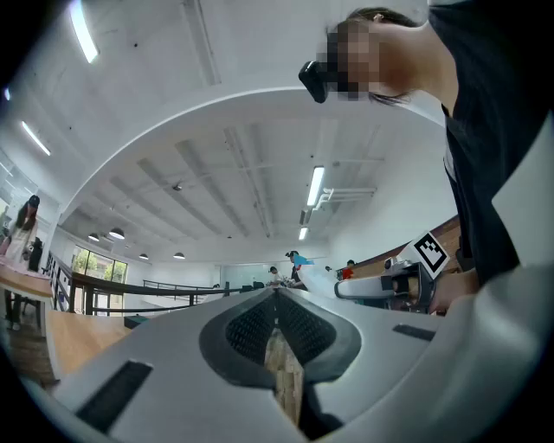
far object the point at [253, 193] vs the point at [196, 150]: The point at [253, 193]
depth gap the point at [286, 208] vs the point at [381, 131]: 2.7 meters
the point at [269, 170] observed depth: 3.0 meters
